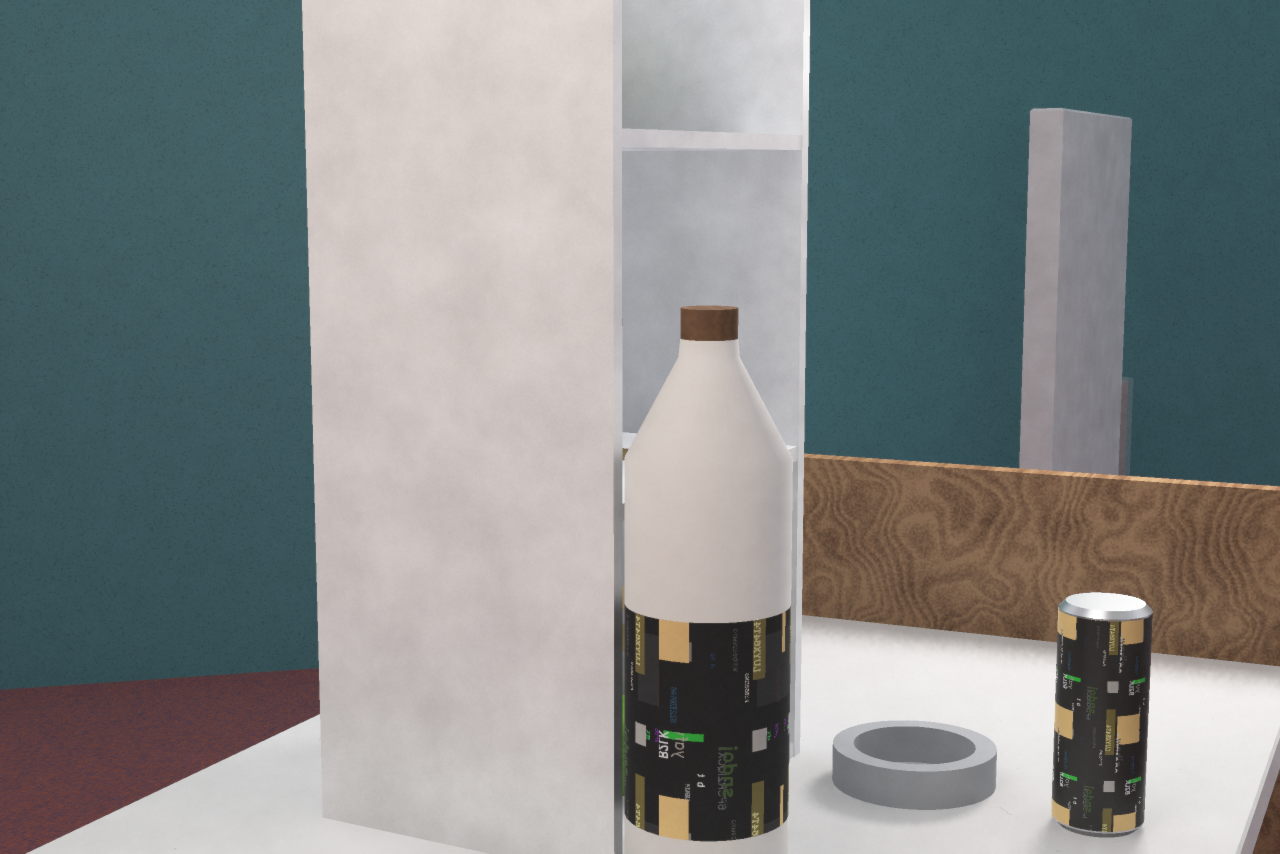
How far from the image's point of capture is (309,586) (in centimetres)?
383.3

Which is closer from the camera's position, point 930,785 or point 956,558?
point 930,785

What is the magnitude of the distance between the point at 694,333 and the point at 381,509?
8.78 inches

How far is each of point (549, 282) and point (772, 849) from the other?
319 millimetres

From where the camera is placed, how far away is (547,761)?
39.17 inches

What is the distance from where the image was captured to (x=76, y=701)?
3.621m

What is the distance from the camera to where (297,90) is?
3.687 m

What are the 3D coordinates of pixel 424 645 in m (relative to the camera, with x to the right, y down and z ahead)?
(-0.122, 0.124, 1.026)

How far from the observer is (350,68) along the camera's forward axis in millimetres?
1001

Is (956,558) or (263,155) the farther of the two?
(263,155)

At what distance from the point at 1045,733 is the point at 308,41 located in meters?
0.667

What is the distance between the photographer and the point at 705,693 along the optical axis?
92.1 centimetres

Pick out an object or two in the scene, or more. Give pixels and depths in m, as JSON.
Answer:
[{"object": "bottle", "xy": [707, 608], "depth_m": 0.915}]

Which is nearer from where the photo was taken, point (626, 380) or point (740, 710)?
point (740, 710)

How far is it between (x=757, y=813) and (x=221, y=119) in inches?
117.33

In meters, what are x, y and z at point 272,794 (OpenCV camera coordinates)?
(-0.226, 0.226, 1.118)

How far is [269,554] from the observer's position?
3802mm

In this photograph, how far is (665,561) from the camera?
0.918 m
